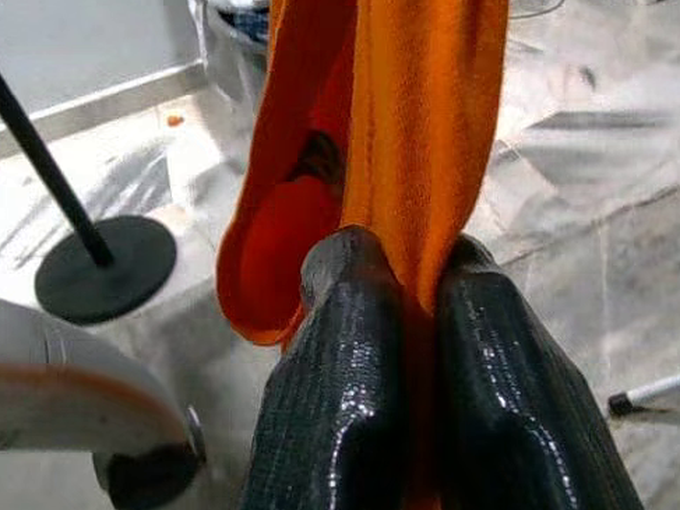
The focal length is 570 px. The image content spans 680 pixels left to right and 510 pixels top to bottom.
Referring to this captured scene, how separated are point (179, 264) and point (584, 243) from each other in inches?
32.37

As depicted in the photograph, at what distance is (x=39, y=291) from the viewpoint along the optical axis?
3.839ft

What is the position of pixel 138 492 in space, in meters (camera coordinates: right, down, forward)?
(-0.174, 0.206, 0.503)

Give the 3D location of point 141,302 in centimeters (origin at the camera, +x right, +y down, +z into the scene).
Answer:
(-39.0, 9.3, 113.4)

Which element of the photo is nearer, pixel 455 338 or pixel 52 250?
pixel 455 338

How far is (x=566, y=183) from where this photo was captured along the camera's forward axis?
1.216 meters

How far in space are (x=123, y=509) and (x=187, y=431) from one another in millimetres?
83

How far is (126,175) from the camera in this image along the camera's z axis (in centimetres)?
143.8

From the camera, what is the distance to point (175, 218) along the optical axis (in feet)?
4.268

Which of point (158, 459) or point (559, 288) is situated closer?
point (158, 459)

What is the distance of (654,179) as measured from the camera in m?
1.190

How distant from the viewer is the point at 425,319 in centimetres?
7.4

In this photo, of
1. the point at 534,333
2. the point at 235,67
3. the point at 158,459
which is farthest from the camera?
the point at 235,67

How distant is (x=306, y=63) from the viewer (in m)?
0.154

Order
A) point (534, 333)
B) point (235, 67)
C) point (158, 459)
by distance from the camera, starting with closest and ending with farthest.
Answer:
point (534, 333)
point (158, 459)
point (235, 67)

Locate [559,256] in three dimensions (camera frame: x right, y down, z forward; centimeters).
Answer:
(42.5, 0.3, 108.1)

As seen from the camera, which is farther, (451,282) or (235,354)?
(235,354)

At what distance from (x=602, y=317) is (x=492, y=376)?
102.6cm

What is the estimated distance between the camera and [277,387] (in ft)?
0.209

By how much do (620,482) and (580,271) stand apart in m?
1.079

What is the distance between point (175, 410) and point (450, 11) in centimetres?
48.7

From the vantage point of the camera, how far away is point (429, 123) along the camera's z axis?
79 mm

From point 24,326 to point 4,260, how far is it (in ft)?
3.406
